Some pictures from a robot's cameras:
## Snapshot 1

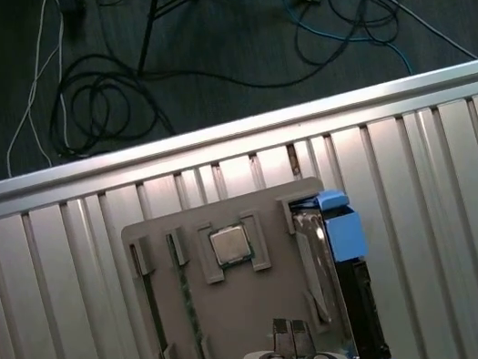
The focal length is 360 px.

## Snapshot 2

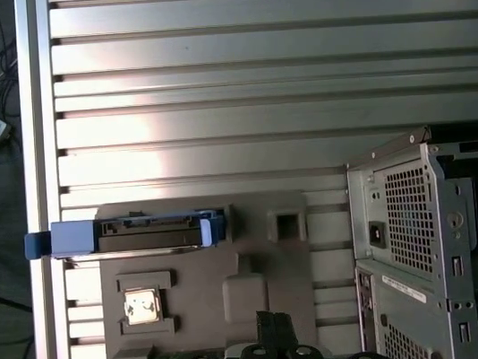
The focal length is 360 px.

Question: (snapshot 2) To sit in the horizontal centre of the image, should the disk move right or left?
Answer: right

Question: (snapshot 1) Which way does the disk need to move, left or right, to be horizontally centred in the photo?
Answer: left

